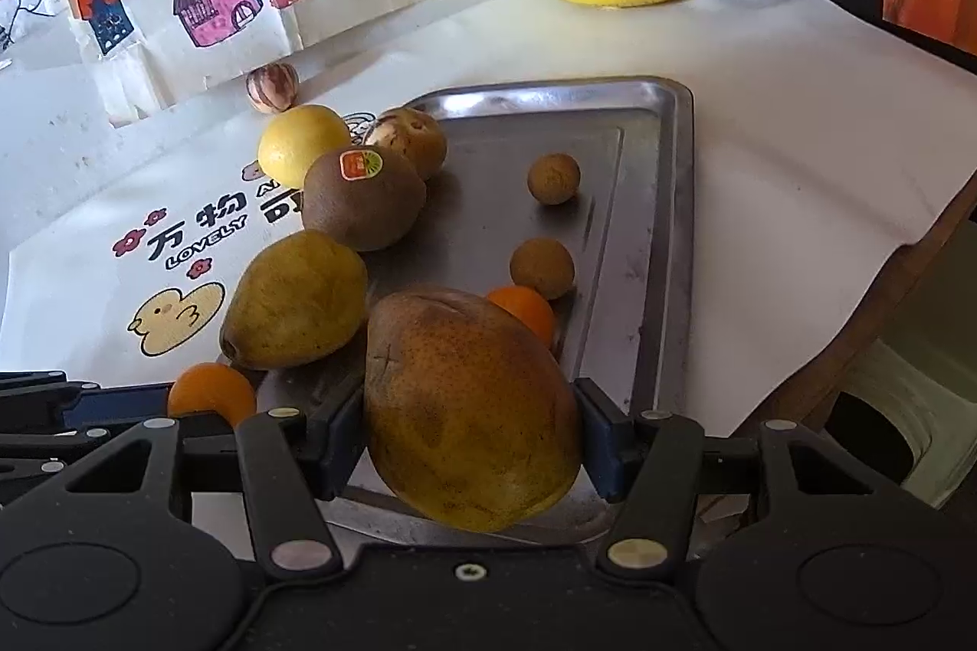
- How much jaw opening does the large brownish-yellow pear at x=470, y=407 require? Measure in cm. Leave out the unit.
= 4.4
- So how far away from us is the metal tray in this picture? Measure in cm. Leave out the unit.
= 27.3
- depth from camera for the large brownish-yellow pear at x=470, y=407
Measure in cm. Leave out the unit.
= 10.9
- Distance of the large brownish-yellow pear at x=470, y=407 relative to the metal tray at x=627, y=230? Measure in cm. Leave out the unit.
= 18.5
